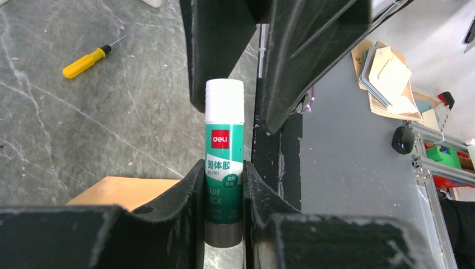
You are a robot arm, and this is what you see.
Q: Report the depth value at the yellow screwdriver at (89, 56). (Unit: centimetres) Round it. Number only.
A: 44
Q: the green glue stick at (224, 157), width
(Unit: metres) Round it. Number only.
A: 0.02
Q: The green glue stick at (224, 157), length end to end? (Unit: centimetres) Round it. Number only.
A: 8
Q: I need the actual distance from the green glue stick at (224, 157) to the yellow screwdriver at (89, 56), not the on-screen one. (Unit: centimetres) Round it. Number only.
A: 45
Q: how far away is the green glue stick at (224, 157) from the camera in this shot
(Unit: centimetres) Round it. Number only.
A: 11
